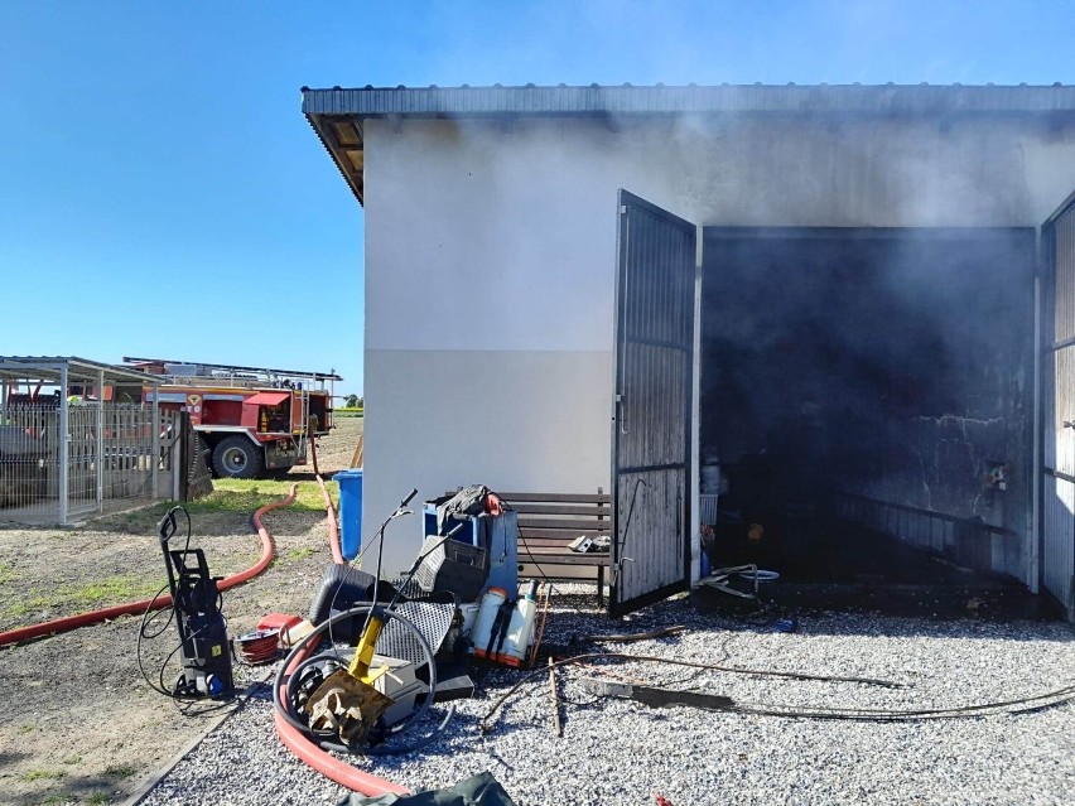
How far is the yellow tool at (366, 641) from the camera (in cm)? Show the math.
Opposite edges: (382, 613), (356, 679)
Real size across the view ≈ 32.9 cm
Size in the image = √((382 − 356)² + (679 − 613)²) = 71 px
Focal length ≈ 670 px
Depth = focal length × real size / size in the image = 670 × 32.9 / 71 = 310.5 cm
